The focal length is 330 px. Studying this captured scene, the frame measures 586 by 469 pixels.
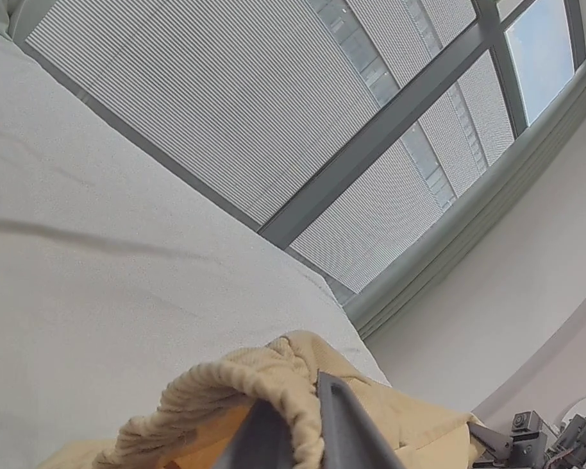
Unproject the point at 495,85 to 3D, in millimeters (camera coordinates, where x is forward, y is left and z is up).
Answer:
(1613, -1170, 844)

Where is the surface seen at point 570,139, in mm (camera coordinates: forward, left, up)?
(1926, -2044, 657)

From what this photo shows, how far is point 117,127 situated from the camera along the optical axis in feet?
3.595

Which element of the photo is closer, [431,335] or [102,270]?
[102,270]

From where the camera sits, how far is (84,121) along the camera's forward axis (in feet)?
2.711

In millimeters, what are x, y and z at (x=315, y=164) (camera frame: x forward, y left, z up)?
(1569, -105, 334)

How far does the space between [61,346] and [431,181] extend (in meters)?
1.833

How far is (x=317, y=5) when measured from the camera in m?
1.116

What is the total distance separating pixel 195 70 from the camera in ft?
3.609

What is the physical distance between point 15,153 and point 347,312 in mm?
1792

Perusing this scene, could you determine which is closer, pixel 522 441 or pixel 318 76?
pixel 522 441

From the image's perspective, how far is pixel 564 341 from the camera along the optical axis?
6.491 ft

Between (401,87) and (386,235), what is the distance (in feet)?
2.690

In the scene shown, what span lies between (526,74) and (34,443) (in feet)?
8.287

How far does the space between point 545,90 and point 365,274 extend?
1810 millimetres

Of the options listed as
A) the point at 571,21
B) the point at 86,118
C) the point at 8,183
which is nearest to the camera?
the point at 8,183

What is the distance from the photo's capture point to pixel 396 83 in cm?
147.5

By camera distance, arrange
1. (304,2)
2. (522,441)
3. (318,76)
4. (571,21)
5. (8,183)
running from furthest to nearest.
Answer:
(571,21) → (318,76) → (304,2) → (8,183) → (522,441)

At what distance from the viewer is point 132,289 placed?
53.6cm

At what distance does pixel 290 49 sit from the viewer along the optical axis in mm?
1192

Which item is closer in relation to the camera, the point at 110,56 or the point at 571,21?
the point at 110,56

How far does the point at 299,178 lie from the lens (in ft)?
5.186

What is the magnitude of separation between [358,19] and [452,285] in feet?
5.588
